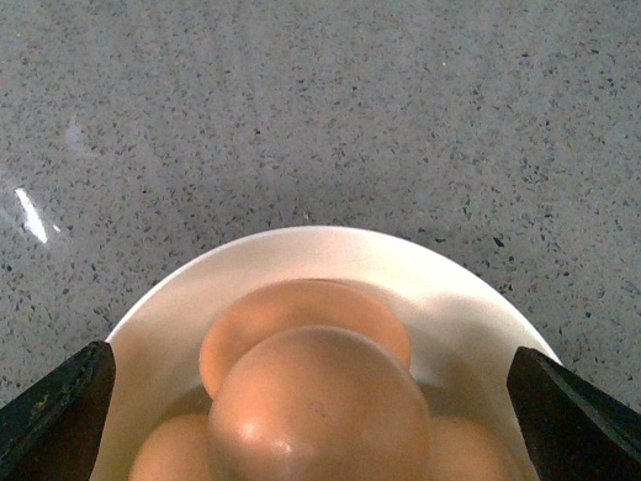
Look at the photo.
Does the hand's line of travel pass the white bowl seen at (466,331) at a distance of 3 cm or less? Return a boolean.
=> False
